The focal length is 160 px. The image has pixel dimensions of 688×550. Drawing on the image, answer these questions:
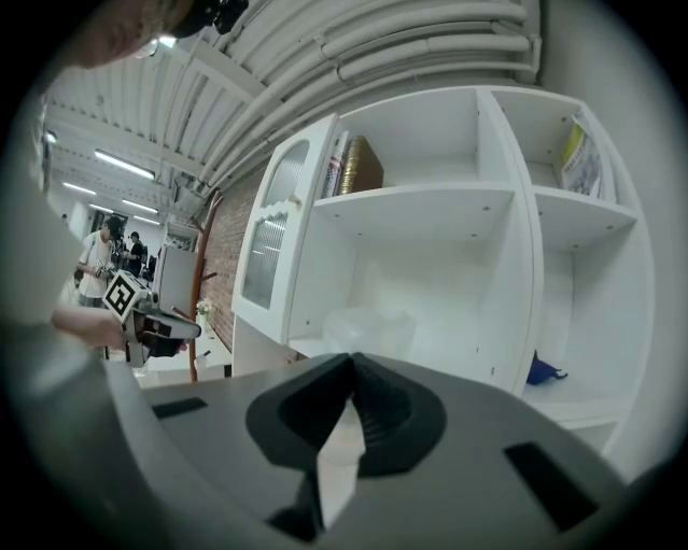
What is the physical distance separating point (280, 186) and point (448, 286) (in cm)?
56.0

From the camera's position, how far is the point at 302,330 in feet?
1.205

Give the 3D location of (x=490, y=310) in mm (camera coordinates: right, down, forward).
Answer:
(293, 72, 255)

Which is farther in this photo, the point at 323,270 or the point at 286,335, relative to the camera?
the point at 323,270

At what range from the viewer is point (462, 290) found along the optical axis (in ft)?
1.192

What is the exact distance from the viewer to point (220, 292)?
140.2 centimetres

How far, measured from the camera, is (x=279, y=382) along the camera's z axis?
62 mm

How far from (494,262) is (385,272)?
0.292 meters

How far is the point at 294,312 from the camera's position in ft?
1.137

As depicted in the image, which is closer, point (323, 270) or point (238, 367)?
point (323, 270)

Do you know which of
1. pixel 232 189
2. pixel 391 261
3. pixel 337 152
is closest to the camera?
pixel 337 152

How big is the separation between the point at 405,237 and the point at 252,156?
2.009 meters

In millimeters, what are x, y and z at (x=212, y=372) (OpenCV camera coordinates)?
(-896, 666, 835)

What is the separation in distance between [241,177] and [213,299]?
5.085ft

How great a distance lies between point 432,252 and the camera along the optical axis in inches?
16.55

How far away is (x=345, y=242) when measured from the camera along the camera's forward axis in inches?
18.81

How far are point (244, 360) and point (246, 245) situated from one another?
412mm

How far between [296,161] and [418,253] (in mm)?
452

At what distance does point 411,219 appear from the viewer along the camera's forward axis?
12.78 inches

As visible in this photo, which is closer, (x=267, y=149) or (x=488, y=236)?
(x=488, y=236)

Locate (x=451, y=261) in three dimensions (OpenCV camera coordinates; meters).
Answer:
(0.290, -0.038, 0.388)

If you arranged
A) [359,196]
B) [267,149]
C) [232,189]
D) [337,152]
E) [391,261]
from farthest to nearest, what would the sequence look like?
1. [232,189]
2. [267,149]
3. [391,261]
4. [337,152]
5. [359,196]

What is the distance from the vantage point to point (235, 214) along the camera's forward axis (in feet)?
4.920
